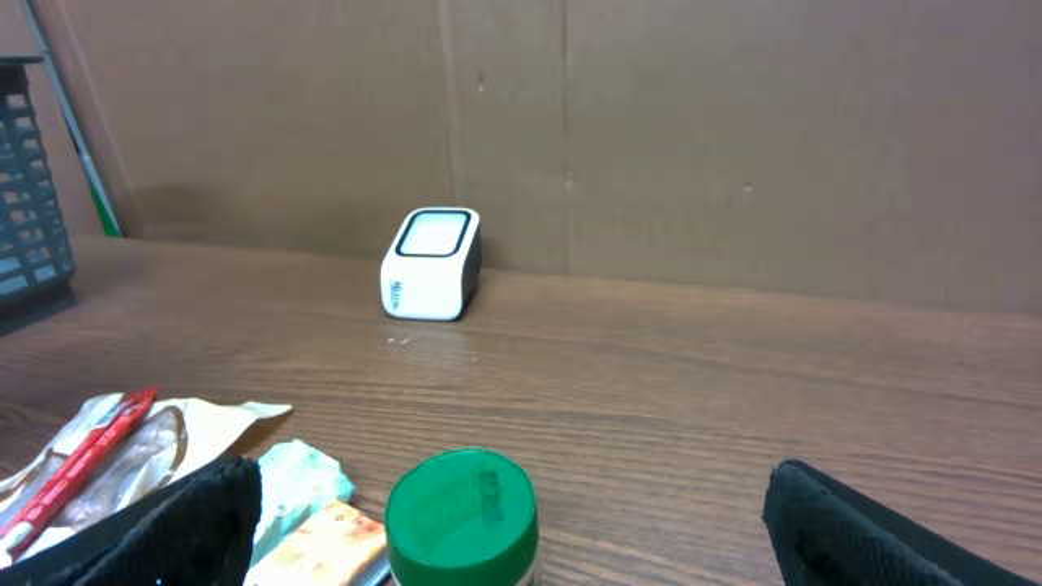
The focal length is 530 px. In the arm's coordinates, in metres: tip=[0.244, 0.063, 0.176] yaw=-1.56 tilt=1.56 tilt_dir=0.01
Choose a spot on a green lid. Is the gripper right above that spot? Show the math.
Green lid: at (461, 521)
Going straight down, the gripper lands: below the image
Error right in the image ≈ -0.028 m
Error up in the image ≈ 0.086 m
Image right, in the arm's axes = (cos(yaw), sin(yaw)) = (cos(-1.56), sin(-1.56)) = (0.011, -1.000)
Image up, in the arm's axes = (-sin(yaw), cos(yaw)) = (1.000, 0.011)
Move = error right * image right + error up * image up = -0.028 * (0.011, -1.000) + 0.086 * (1.000, 0.011) = (0.086, 0.029) m
Target = tip + move = (0.244, 0.063) + (0.086, 0.029) = (0.330, 0.092) m
Length of the move = sqrt(0.086^2 + 0.029^2) = 0.091 m
Lined up (within 0.02 m)? 0.091 >= 0.02, so no
